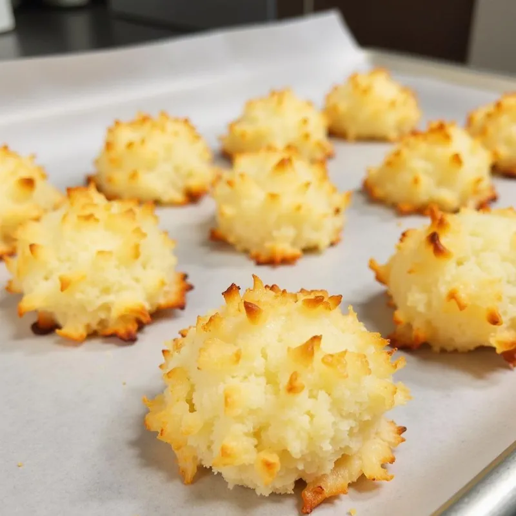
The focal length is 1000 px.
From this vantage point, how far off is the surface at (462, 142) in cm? 32.0
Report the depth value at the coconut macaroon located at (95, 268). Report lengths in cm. 25.6
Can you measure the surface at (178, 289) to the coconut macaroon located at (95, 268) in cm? 2.5
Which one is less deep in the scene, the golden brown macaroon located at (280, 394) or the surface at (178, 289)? golden brown macaroon located at (280, 394)
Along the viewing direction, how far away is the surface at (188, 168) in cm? 32.6
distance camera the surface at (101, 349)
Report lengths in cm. 25.2
